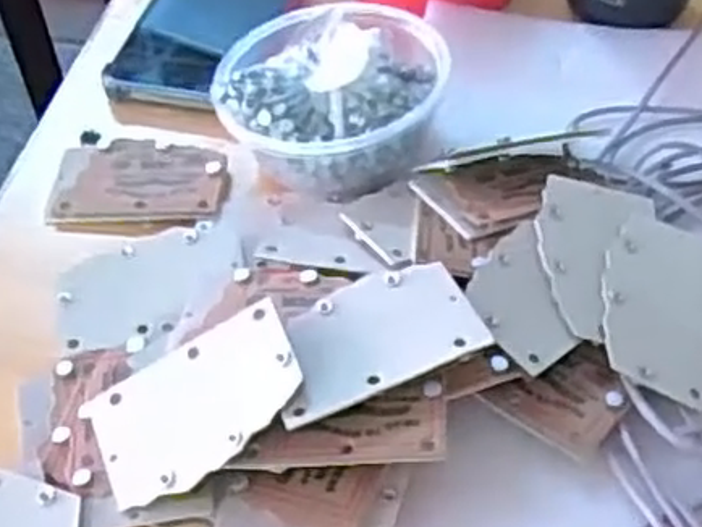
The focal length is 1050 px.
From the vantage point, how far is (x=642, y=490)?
392 millimetres

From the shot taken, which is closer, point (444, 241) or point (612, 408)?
point (612, 408)

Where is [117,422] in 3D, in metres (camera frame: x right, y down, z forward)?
(-0.092, 0.063, 0.415)

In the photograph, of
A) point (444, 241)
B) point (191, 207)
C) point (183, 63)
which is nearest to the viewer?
point (444, 241)

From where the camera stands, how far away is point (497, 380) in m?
0.41

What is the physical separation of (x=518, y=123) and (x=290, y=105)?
0.12 m

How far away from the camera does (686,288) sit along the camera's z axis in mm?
439

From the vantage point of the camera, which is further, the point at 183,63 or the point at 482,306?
the point at 183,63

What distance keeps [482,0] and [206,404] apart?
1.054 feet

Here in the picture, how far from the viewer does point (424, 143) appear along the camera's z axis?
1.676 feet

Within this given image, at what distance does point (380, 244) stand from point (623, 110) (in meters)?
0.17

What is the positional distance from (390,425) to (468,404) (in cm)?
3.8

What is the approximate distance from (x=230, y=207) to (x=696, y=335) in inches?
8.93

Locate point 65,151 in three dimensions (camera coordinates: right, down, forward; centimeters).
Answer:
(-14.5, -5.7, 55.0)

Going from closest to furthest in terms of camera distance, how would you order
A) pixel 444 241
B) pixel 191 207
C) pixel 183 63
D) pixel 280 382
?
pixel 280 382
pixel 444 241
pixel 191 207
pixel 183 63

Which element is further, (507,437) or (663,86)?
(663,86)

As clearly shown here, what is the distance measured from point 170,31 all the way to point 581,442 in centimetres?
33.1

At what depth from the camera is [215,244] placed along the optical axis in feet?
1.60

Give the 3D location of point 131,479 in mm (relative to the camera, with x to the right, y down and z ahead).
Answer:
(-83, 82, 400)

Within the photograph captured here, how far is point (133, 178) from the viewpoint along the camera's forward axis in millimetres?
528

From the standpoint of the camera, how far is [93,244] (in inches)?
19.80

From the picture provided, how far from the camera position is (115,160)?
0.53 m

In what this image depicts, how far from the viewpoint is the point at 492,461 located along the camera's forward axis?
40.1 cm
